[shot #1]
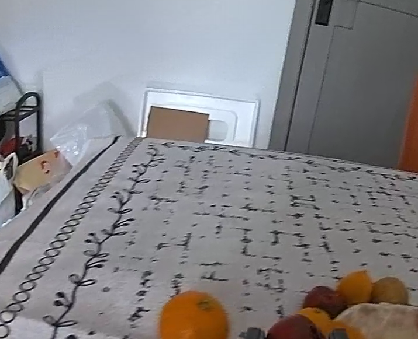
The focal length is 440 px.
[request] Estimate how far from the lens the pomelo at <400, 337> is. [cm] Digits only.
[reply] 22.6
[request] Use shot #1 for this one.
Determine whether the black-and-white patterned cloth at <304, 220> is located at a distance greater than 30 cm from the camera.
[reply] Yes
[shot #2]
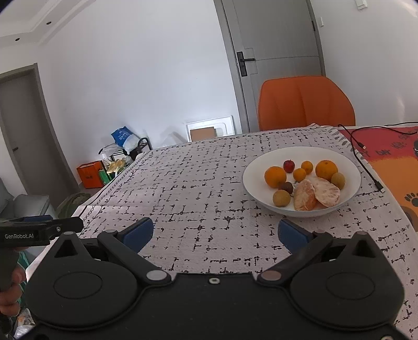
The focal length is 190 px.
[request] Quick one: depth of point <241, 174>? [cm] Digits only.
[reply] 40.8
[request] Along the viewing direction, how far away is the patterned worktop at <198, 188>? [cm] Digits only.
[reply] 39.9
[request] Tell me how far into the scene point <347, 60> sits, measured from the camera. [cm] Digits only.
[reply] 96.0
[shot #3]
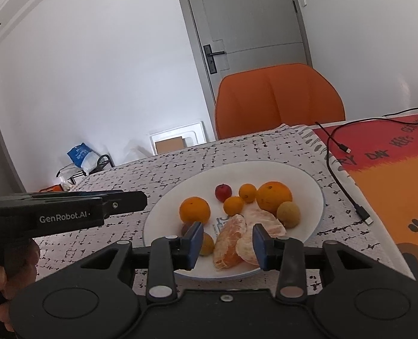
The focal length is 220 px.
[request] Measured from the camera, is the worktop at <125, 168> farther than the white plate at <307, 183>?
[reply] Yes
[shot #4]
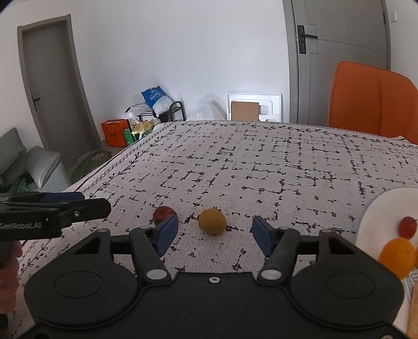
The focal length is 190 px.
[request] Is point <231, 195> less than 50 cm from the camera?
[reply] Yes
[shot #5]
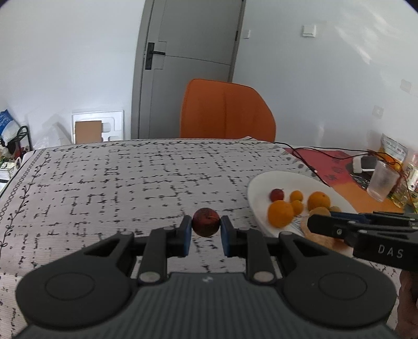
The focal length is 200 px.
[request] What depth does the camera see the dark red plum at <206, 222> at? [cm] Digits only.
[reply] 14.4
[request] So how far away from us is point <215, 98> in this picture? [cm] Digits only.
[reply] 76.4
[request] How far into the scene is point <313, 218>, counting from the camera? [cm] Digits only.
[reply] 15.6
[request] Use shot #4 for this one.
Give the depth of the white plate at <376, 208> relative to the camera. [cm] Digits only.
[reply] 13.4
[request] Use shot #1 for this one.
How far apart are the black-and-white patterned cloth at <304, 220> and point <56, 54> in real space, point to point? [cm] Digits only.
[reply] 165.2
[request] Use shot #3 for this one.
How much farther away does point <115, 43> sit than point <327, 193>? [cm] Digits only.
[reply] 126.6
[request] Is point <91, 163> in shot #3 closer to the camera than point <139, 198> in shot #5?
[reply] No
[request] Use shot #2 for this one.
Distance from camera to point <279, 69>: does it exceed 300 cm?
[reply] No
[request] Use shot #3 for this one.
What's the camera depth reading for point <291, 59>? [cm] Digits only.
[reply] 149.9
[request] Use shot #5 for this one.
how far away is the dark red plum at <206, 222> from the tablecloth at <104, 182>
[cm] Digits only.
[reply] 22.2
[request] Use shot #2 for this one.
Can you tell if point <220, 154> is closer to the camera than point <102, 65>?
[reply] Yes
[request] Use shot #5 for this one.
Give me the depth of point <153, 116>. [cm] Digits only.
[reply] 159.2
